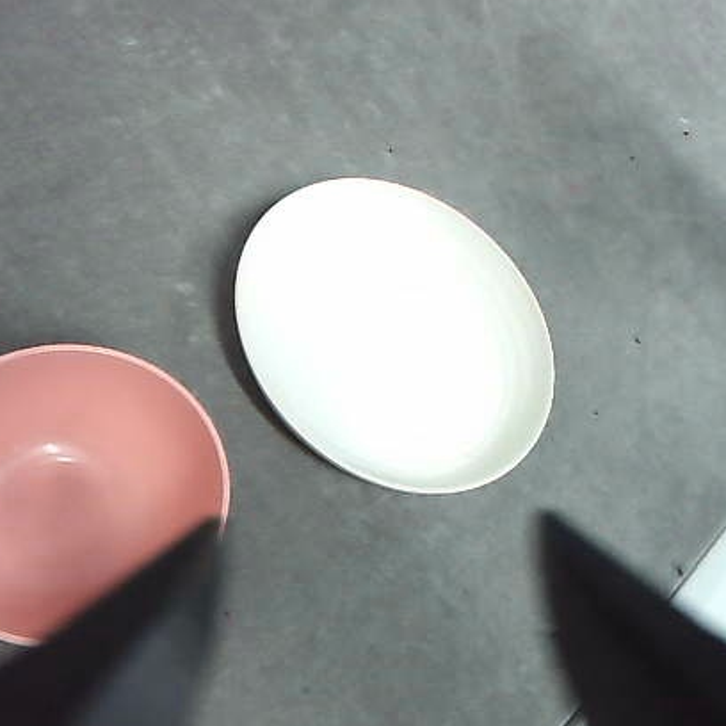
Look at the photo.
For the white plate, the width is 199 mm.
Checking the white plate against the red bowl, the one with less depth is the red bowl.
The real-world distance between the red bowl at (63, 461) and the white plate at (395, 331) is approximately 199 mm.
